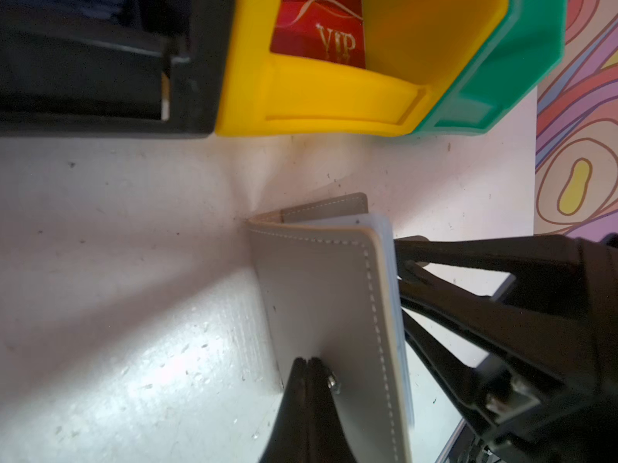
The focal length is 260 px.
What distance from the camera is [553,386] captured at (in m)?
0.09

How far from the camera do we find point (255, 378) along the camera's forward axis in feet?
0.45

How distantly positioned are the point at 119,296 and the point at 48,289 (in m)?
0.02

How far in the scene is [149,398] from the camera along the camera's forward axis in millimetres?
108

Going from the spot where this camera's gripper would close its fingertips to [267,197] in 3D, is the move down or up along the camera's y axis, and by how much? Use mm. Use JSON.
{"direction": "up", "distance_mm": 66}

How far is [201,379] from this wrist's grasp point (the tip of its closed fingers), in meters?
0.06

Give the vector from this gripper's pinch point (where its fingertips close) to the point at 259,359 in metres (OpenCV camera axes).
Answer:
(-0.024, 0.014, 0.044)

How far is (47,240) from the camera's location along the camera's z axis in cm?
8.7

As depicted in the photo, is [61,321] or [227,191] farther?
[227,191]

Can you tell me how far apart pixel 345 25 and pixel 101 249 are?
0.16 m

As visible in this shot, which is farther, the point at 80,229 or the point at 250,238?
the point at 250,238

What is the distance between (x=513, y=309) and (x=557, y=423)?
37 mm

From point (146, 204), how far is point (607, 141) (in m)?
0.65

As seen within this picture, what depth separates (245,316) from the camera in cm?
13.1

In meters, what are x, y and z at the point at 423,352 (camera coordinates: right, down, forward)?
(0.055, 0.054, 0.126)

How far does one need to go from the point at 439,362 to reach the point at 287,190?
4.34 inches

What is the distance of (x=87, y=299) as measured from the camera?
0.09m

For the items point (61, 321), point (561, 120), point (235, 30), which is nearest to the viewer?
point (235, 30)

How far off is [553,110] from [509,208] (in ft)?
0.74

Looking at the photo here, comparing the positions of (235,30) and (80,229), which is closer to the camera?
(235,30)

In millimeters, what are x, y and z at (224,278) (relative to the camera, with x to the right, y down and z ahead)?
(-41, 21, 124)

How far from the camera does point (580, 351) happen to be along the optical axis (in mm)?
82

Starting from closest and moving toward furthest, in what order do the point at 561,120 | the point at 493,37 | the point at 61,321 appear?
the point at 61,321, the point at 493,37, the point at 561,120

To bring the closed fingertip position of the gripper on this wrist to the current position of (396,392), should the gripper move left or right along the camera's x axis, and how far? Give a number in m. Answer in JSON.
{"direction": "right", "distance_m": 0.027}

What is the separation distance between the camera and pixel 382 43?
15.1 centimetres

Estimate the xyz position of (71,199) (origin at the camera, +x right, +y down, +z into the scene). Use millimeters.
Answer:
(-84, -11, 90)

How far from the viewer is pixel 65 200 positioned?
0.09 m
